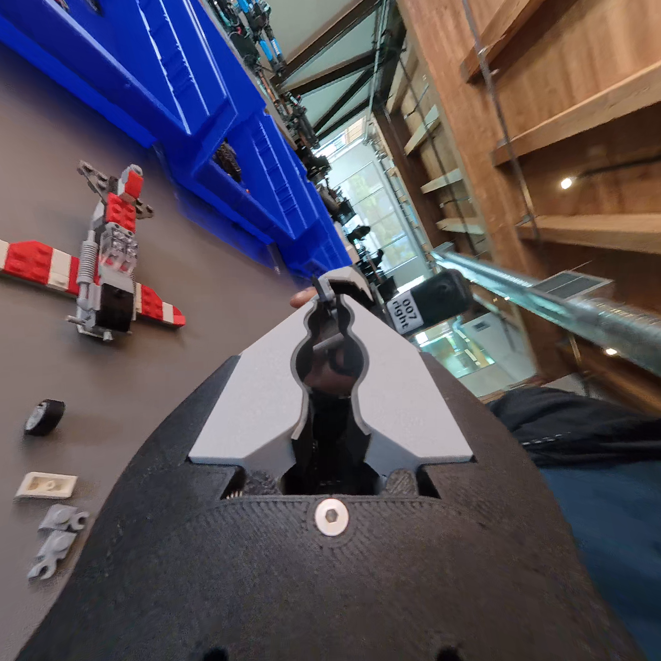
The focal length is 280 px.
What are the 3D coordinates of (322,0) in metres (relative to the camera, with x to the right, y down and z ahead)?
(-0.103, -4.381, 3.678)

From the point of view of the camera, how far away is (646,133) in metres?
2.39

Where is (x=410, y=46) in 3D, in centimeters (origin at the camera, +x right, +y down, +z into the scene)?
(138.7, -493.2, 482.5)

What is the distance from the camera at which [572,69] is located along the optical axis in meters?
2.72

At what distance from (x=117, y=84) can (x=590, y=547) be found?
1.714 ft

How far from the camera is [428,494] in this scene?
6.0 cm

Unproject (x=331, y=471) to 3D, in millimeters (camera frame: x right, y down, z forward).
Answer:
(1, 153, 301)

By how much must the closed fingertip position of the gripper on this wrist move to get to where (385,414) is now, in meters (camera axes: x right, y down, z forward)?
(0.014, 0.039, -0.078)

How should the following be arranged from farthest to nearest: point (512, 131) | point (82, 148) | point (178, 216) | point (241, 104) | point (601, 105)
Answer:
point (512, 131) → point (601, 105) → point (241, 104) → point (178, 216) → point (82, 148)

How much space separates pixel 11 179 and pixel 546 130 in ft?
14.29

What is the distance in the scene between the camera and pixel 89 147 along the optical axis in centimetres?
22.3

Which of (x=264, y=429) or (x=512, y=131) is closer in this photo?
(x=264, y=429)

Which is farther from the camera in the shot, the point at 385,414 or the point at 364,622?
the point at 385,414

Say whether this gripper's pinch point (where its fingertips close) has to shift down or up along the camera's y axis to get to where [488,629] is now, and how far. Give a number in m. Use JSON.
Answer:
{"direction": "down", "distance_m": 0.058}

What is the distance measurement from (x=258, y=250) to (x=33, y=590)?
0.41 meters

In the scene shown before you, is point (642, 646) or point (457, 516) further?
point (642, 646)

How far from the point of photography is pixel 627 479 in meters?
0.24

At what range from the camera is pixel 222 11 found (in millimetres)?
1613

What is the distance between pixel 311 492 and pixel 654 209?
4.08 metres

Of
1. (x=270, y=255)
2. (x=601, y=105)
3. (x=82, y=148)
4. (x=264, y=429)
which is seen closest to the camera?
(x=264, y=429)

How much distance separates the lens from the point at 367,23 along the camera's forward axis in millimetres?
4481

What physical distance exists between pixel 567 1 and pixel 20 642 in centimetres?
445.6

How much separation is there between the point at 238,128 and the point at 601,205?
14.063ft

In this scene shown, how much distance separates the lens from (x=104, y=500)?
12.9 centimetres

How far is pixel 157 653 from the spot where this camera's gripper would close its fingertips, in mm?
132

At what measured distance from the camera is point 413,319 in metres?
0.29

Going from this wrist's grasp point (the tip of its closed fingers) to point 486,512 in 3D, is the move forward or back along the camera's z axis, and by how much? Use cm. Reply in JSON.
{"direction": "back", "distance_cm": 9.8}
